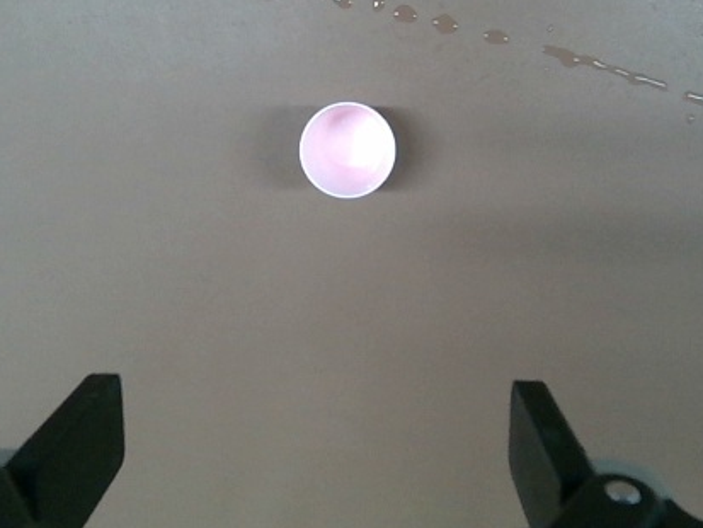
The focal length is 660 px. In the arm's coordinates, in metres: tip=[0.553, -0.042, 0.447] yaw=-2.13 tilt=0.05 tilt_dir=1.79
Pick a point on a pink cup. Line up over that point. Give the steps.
Pink cup: pixel (349, 149)
Spot straight below the gripper: (365, 179)
Error right in the image ≈ -0.014 m
Error up in the image ≈ 0.024 m
Image right, in the arm's axes = (cos(yaw), sin(yaw)) = (cos(-2.13), sin(-2.13)) = (-0.531, -0.848)
Image up, in the arm's axes = (-sin(yaw), cos(yaw)) = (0.848, -0.531)
Move = error right × image right + error up × image up = -0.014 × (-0.531, -0.848) + 0.024 × (0.848, -0.531) = (0.028, -0.001) m
New position = tip + move = (0.553, -0.042) + (0.028, -0.001) = (0.581, -0.043) m
Length of the move = √(0.028² + (-0.001)²) = 0.028 m
Lined up already (within 0.02 m)? 0.028 ≥ 0.02, so no
